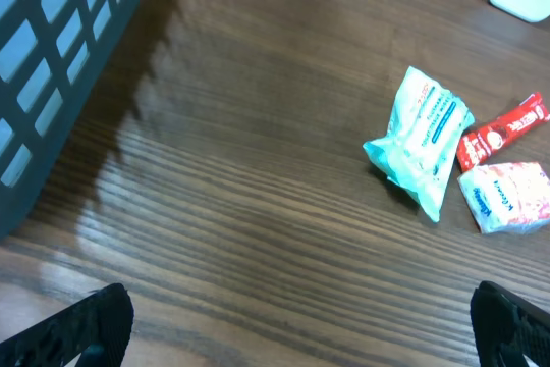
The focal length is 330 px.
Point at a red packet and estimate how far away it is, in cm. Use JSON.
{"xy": [480, 144], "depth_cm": 30.9}
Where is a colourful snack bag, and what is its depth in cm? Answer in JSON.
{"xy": [516, 204], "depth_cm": 26.5}
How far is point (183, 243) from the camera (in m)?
0.219
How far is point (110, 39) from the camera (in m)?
0.237
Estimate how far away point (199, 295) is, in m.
0.209
